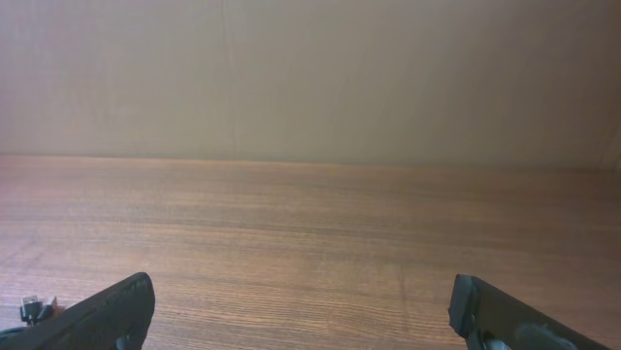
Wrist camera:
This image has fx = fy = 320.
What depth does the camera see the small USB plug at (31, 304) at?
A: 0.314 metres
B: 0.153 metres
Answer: A
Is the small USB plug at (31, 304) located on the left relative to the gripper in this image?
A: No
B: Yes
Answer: B
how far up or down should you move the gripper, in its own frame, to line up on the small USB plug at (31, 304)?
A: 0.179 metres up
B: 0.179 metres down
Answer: B
